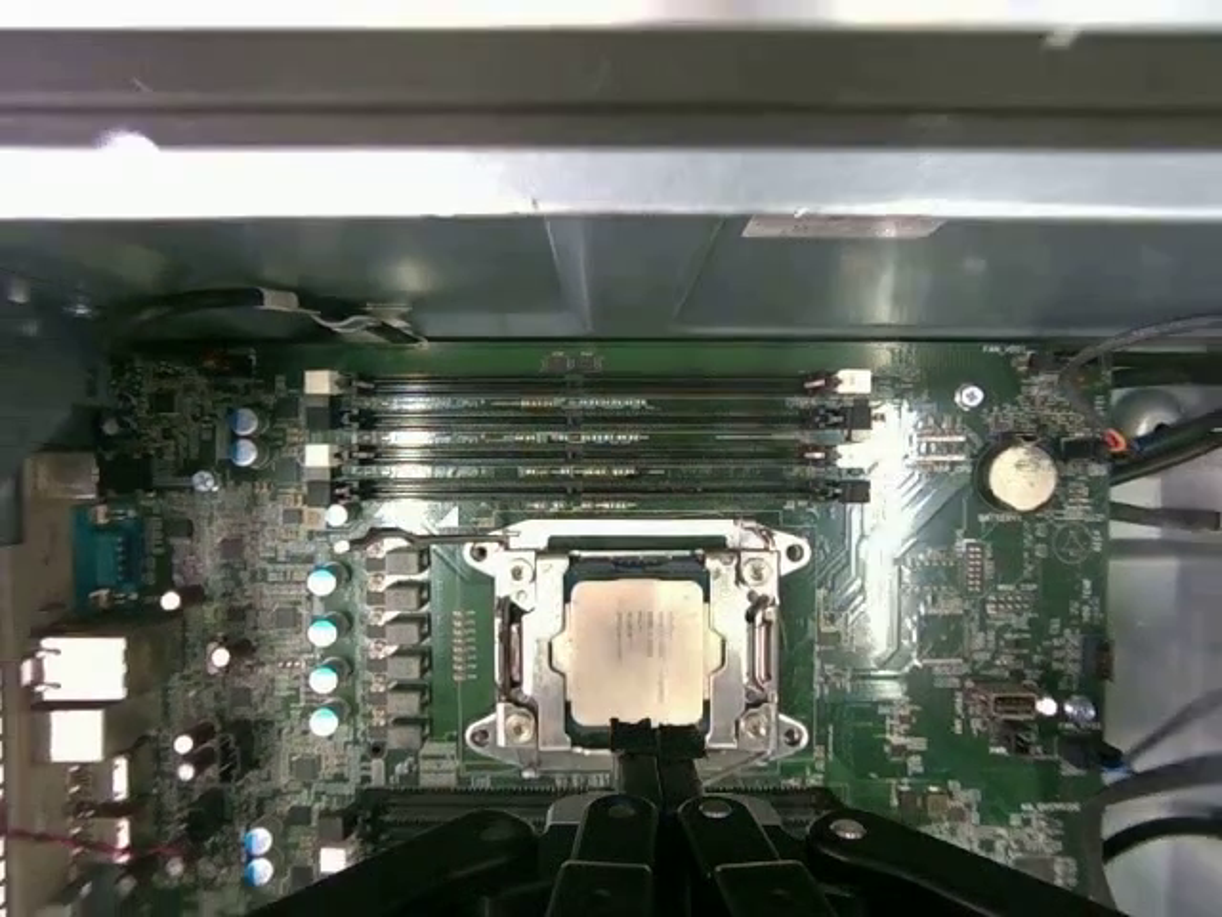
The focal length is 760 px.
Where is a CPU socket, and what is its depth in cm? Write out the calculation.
Position in the image: (631, 619)
Edges: (497, 645), (778, 645)
Apparent size = 778 - 497 = 281 px
Real size ≈ 8.3 cm
Depth = focal length × real size / apparent size = 760 × 8.3 / 281 = 22.4 cm
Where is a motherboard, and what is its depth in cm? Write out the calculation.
Position in the image: (392, 574)
Edges: (46, 636), (1103, 603)
Apparent size = √((1103 - 46)² + (636 - 603)²) = 1058 px
Real size ≈ 30.5 cm
Depth = focal length × real size / apparent size = 760 × 30.5 / 1058 = 21.9 cm
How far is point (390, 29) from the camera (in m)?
0.075
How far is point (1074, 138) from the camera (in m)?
0.077
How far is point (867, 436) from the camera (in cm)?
22.4
